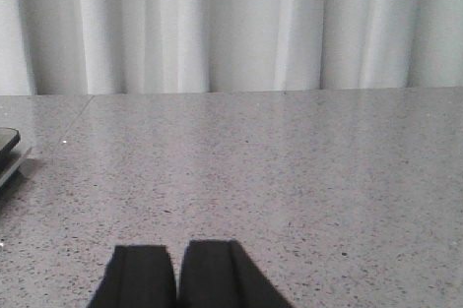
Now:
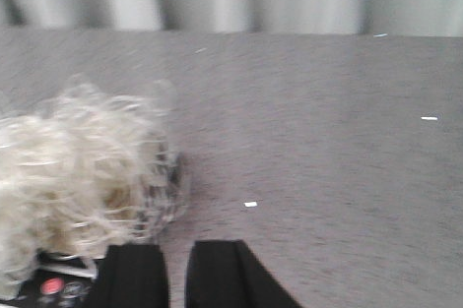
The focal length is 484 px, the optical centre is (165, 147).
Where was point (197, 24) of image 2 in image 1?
[69, 90]
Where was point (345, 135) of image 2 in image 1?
[194, 135]
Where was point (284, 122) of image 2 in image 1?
[142, 132]
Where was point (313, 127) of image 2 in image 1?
[167, 133]
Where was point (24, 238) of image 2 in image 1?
out of view
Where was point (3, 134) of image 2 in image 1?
out of view
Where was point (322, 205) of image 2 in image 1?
[173, 172]
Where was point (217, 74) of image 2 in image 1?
[83, 112]
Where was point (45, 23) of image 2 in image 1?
out of view
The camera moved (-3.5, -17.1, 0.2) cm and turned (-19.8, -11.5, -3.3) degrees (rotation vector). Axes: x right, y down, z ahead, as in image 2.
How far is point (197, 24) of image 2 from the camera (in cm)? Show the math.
Same point in image 1: (69, 90)
Lens distortion: small
Corrected for the turn = (69, 90) rotated by (19.8, 11.5, 3.3) degrees = (172, -95)
Shift in y = -95 - 24 = -119 px
Pixels from centre = -95 - 147 = -242 px
Depth = (focal length × move down - pixels from centre × move ahead) / shift = (484 × (-17.1) - (-242) × 0.2) / (-119) = (-8276.4 - (-48.4)) / (-119) = -8228 / (-119) = 69.1 cm
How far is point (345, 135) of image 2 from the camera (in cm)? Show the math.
Same point in image 1: (194, 135)
Lens distortion: small
Corrected for the turn = (194, 135) rotated by (19.8, 11.5, 3.3) degrees = (307, -40)
Shift in y = -40 - 135 = -175 px
Pixels from centre = -40 - 147 = -187 px
Depth = (focal length × move down - pixels from centre × move ahead) / shift = (484 × (-17.1) - (-187) × 0.2) / (-175) = (-8276.4 - (-37.4)) / (-175) = -8239 / (-175) = 47.1 cm
